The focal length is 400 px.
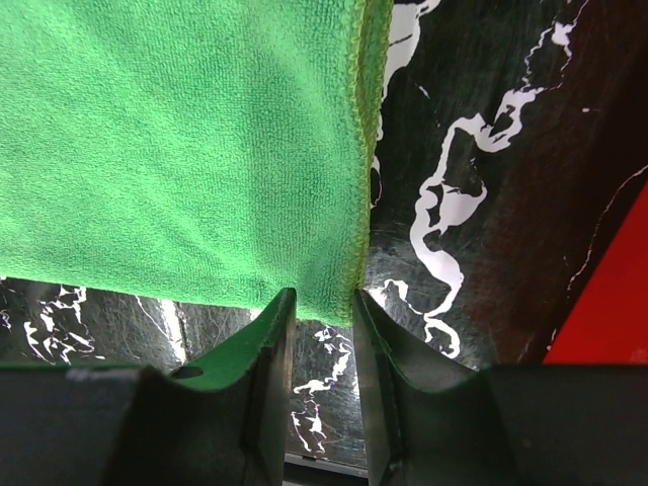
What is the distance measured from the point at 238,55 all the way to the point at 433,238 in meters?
0.10

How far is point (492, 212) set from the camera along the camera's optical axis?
0.473 feet

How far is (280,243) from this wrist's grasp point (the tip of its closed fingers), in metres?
0.03

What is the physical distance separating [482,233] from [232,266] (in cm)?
10.1

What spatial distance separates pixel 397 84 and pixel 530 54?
0.04 metres

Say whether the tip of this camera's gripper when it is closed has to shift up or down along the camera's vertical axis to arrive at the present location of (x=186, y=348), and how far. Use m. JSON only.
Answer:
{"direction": "down", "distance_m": 0.038}

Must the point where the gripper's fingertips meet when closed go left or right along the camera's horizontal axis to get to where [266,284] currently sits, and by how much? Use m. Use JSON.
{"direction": "left", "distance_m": 0.024}

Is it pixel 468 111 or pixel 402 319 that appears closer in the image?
pixel 468 111

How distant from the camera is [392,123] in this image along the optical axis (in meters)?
0.13

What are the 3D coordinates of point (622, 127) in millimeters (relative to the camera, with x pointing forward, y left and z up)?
(121, -91, 37)

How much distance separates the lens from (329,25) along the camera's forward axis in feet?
0.36

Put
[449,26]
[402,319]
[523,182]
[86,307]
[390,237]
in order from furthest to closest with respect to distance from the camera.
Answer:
1. [86,307]
2. [402,319]
3. [390,237]
4. [523,182]
5. [449,26]

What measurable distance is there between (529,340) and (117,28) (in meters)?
0.20

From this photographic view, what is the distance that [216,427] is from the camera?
0.167ft

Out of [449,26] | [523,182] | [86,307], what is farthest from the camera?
[86,307]

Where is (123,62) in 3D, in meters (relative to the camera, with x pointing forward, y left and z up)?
(0.131, 0.069, 0.062)

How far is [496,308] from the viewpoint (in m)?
0.17

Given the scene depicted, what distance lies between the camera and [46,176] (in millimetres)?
163

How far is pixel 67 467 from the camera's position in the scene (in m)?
0.03

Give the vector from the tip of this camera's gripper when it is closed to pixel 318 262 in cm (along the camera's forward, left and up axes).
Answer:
(0.4, 0.2, 1.3)

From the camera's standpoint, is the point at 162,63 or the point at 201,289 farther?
the point at 201,289

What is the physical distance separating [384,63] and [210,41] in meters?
0.06

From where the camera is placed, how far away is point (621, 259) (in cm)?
12.6

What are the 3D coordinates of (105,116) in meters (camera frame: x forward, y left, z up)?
(0.144, 0.082, 0.048)

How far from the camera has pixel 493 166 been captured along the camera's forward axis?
0.442 feet

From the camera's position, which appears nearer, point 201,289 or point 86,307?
point 201,289
